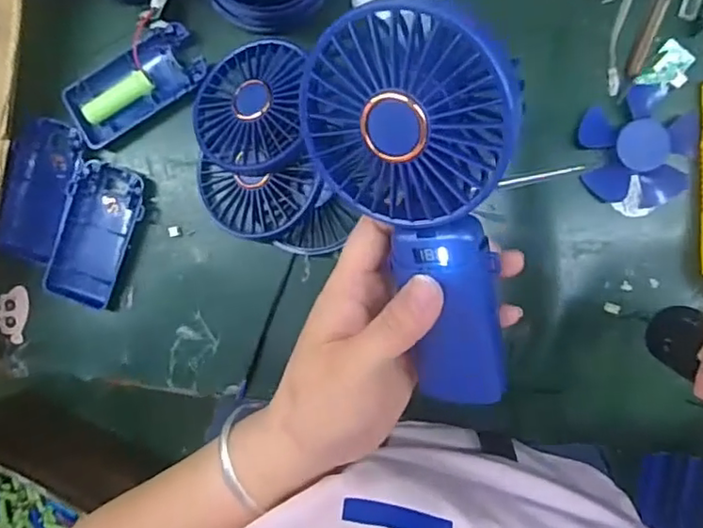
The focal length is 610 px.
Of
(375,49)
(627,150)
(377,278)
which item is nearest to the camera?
(375,49)

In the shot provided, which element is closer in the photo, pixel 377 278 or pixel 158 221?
pixel 377 278

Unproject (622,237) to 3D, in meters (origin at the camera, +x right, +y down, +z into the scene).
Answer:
(0.167, -0.016, 0.379)

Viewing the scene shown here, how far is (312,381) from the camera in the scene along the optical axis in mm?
280

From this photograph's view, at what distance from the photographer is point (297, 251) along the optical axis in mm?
394

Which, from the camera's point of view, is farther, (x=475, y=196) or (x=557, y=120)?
(x=557, y=120)

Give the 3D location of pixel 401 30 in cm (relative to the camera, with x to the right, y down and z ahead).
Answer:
(1.8, -8.3, 21.9)

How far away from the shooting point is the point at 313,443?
287 millimetres

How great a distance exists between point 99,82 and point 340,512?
30.9cm

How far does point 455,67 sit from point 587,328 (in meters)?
0.227

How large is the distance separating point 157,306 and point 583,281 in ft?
0.918

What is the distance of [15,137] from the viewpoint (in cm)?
40.3

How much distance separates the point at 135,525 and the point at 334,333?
0.183m

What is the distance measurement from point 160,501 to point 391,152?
0.256 meters

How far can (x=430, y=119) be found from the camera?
0.743ft

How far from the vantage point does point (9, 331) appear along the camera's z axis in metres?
0.422

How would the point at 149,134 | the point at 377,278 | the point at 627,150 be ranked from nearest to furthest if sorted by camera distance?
1. the point at 377,278
2. the point at 627,150
3. the point at 149,134

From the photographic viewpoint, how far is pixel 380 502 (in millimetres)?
300

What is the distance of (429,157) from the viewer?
234 millimetres

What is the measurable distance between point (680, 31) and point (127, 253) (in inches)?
14.74

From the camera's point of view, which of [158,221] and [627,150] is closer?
[627,150]

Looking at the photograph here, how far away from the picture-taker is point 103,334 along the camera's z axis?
0.420 metres

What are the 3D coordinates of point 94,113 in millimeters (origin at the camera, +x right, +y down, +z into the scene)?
(-169, -99, 398)
